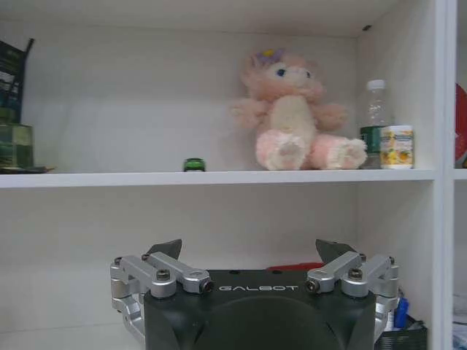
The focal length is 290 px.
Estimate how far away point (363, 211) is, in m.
0.685
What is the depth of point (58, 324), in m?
0.636
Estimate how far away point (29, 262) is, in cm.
62.6
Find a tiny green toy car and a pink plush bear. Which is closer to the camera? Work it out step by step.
Tiny green toy car: at (193, 164), depth ≈ 49.1 cm
Pink plush bear: at (282, 107), depth ≈ 57.1 cm
Depths: 49.1 < 57.1
Closer to the camera: tiny green toy car
